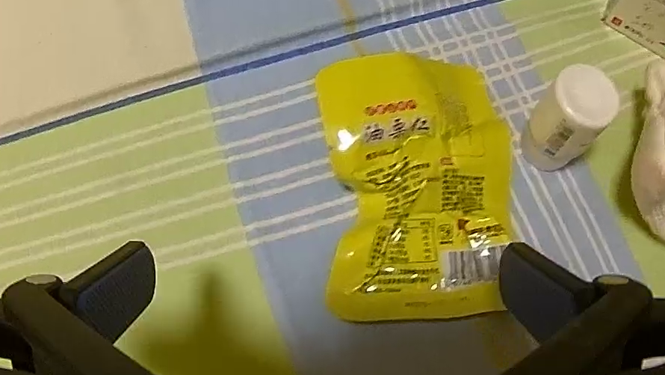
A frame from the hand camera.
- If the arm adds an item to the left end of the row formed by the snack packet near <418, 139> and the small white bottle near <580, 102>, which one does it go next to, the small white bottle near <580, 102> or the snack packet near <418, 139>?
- the snack packet
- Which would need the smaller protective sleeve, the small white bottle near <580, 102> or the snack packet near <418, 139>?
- the small white bottle
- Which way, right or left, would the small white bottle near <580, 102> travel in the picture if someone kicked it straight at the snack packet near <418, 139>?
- left
